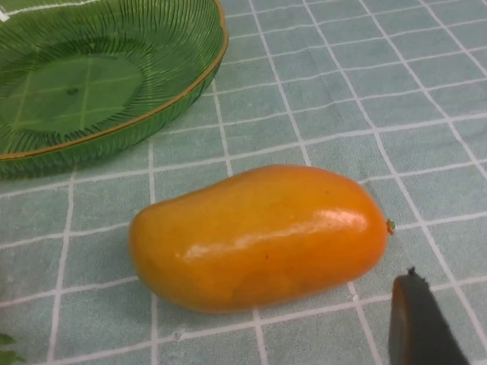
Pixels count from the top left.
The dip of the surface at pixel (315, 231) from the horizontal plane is 40 degrees.
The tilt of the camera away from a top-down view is 48 degrees.
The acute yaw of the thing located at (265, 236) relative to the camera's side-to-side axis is 9 degrees.
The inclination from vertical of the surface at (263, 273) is 20 degrees.
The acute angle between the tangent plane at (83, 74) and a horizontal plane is 0 degrees.
